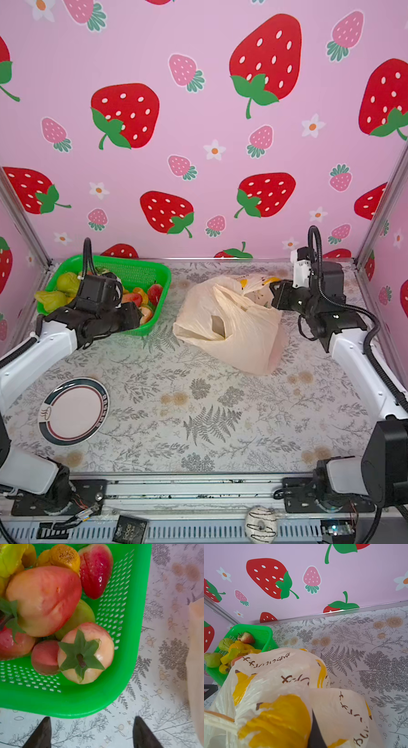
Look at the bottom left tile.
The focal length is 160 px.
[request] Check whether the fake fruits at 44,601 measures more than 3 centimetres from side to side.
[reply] yes
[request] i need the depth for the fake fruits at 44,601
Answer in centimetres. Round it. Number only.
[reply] 13
